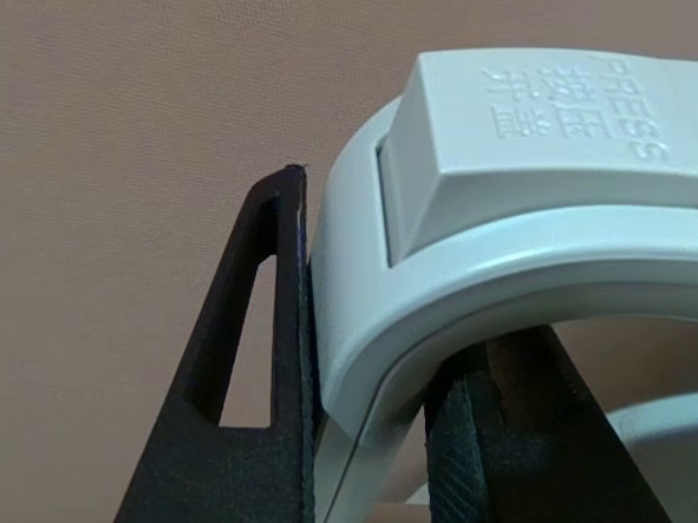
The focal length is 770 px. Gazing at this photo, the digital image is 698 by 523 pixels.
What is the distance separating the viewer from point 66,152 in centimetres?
27.4

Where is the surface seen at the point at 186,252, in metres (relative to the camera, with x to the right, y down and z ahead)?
(-0.068, -0.004, 0.315)

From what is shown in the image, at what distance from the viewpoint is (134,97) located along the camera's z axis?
0.271 meters

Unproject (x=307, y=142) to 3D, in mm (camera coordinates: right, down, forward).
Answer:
(-17, -47, 304)

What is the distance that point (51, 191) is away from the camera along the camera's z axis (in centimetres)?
28.1

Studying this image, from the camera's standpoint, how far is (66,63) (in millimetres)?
257

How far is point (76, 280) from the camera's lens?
1.005 feet

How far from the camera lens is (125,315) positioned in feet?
1.061

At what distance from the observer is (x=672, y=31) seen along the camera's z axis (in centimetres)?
33.5

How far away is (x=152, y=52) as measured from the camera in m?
0.265

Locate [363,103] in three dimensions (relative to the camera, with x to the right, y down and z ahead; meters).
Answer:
(0.005, -0.062, 0.303)

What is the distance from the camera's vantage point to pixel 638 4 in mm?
322
